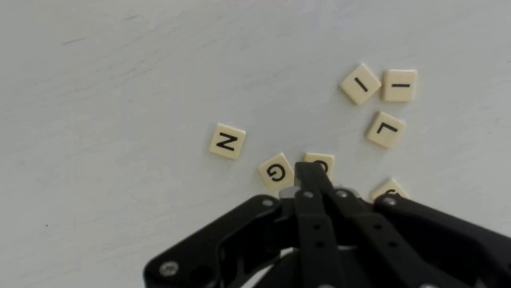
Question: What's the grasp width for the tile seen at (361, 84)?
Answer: 0.019 m

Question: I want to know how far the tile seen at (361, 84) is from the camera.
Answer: 0.174 m

